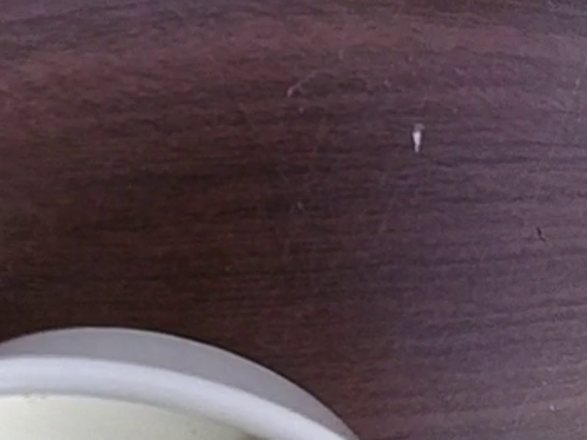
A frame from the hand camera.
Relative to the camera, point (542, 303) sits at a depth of 5 inches.
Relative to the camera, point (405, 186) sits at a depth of 4 inches.
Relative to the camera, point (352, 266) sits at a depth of 4 inches.
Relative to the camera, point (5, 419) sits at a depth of 3 inches.
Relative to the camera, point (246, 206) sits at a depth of 4 inches.
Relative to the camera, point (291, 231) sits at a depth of 4 inches.
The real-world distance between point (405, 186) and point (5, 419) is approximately 3 inches.
